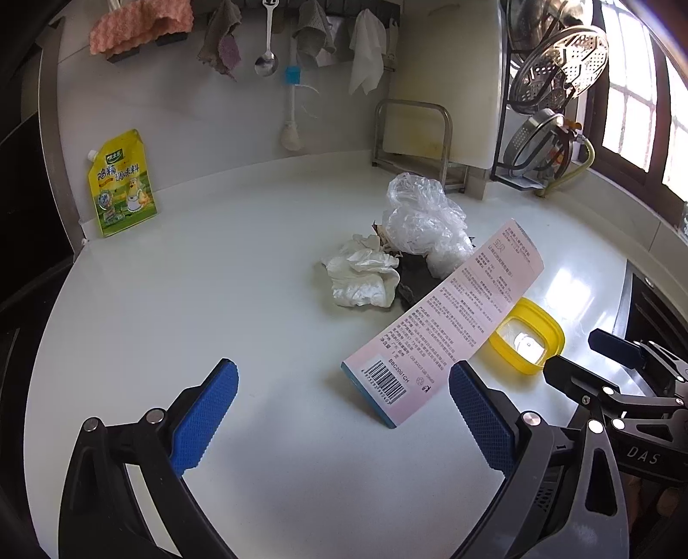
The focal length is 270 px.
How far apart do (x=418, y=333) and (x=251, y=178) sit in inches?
17.71

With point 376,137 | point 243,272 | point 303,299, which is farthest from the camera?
point 376,137

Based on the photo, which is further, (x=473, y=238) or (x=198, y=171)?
(x=198, y=171)

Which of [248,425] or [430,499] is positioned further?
[248,425]

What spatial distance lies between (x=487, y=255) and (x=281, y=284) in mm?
183

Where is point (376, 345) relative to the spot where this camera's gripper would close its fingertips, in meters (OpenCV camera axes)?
(0.020, 0.002, 0.034)

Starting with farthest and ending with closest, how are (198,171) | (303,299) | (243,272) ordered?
(198,171)
(243,272)
(303,299)

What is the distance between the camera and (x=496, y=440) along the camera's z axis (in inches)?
2.52

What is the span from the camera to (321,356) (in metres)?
0.18

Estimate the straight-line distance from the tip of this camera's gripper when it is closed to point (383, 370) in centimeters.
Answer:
3.9

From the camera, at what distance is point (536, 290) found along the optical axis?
9.57 inches

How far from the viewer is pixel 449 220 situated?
215mm

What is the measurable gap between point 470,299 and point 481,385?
0.346 feet

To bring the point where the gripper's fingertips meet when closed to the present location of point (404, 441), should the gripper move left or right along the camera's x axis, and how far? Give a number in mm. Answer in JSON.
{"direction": "right", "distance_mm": 36}

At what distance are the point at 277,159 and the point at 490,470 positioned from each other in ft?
1.85

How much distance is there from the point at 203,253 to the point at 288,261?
4.40 inches

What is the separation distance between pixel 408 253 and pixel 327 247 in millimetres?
100

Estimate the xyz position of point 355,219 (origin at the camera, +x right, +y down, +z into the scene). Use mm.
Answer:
(14, -91, 348)

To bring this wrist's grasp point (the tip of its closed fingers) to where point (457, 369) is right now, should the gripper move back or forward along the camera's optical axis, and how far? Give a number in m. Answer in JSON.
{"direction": "back", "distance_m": 0.027}

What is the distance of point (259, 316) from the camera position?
0.688 ft

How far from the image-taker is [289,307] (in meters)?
0.22

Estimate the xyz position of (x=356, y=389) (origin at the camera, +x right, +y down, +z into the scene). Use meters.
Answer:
(0.008, 0.066, 0.162)

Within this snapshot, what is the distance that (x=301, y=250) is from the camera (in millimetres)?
287

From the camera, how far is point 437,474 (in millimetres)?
116

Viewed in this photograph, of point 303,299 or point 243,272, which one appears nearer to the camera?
point 303,299

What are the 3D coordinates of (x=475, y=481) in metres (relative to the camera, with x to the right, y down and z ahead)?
(0.076, 0.114, 0.109)

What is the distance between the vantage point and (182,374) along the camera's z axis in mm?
160
